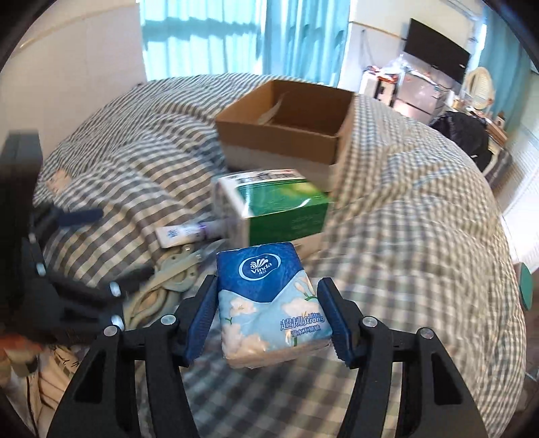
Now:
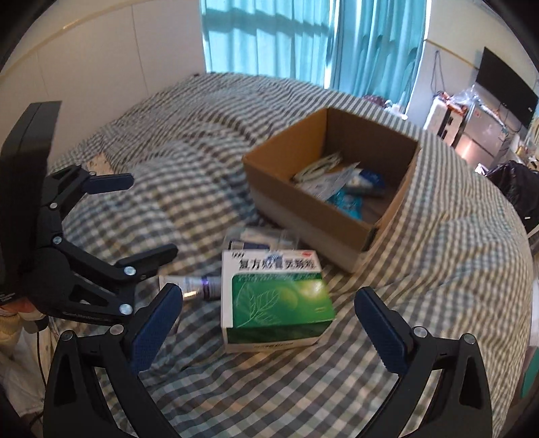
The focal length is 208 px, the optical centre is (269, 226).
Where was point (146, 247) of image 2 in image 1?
[140, 200]
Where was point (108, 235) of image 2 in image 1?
[99, 200]
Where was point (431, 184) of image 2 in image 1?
[372, 129]
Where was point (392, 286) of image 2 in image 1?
[364, 198]
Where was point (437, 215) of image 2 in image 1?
[384, 149]
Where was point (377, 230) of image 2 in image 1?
[339, 140]
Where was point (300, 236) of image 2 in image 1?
hidden
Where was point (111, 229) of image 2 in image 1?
[101, 196]
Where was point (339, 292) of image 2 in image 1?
hidden
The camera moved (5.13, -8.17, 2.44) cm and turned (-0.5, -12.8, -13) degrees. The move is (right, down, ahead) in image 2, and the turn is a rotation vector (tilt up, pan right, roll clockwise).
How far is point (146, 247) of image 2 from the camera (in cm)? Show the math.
Match in image 1: (140, 200)
Lens distortion: too large to triangulate
Depth by eye ≈ 20.8 cm
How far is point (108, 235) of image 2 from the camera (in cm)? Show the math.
Match in image 1: (99, 200)
Lens distortion: too large to triangulate
Depth by eye ≈ 20.0 cm
